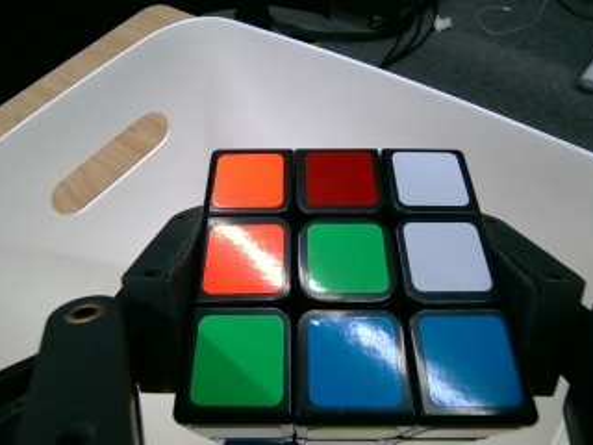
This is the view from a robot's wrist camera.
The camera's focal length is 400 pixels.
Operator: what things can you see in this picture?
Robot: a puzzle cube, a white bin, black gripper fingers and some cables
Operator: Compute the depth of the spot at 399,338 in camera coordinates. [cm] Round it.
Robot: About 7 cm.
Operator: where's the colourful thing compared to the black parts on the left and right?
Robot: held between them
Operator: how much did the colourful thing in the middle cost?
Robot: i can't tell what it cost from a photo.
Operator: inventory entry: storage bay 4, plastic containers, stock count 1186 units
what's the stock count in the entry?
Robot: 1186 units
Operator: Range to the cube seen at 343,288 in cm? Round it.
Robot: About 8 cm.
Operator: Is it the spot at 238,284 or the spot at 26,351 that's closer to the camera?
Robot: The spot at 238,284.
